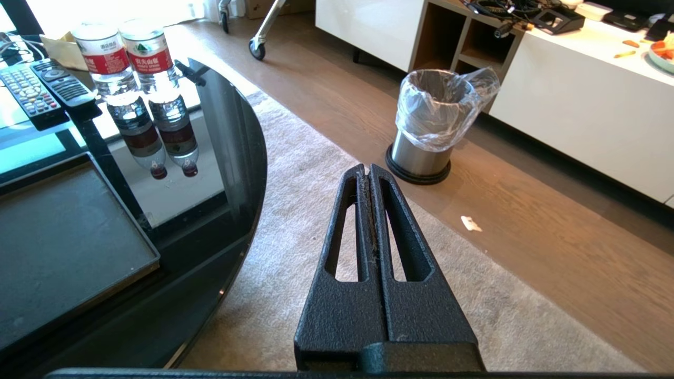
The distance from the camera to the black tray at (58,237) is 39 centimetres.
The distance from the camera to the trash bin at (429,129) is 97 centimetres.
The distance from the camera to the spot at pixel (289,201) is 105 centimetres.
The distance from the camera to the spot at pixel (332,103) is 145 centimetres.
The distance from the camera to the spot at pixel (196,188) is 47 centimetres.
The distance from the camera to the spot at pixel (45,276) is 36 centimetres.
